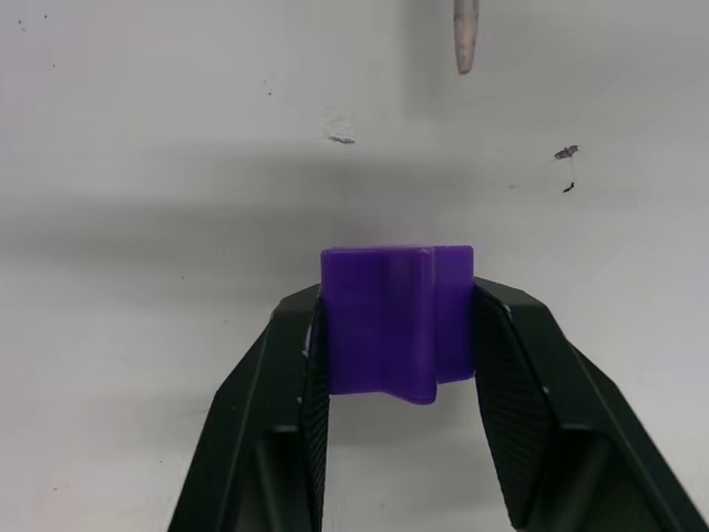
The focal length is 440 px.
What is the depth value of the point at 168,296?
(a) 9.8 cm
(b) 15.0 cm
(c) 6.4 cm
a
What is the true 3D distance from the point at 168,296 to the point at 144,423?
(a) 21.9 cm
(b) 11.2 cm
(c) 3.0 cm
(d) 5.8 cm
c
For this image, determine the depth of the point at 49,510.
(a) 85.3 cm
(b) 19.6 cm
(c) 9.4 cm
(d) 40.9 cm
c
Distance of the point at 336,49 from the lens?
(a) 10.4 cm
(b) 6.7 cm
a
In this picture, how far from the camera is the point at 144,423?
(a) 6.5 cm
(b) 9.7 cm
b
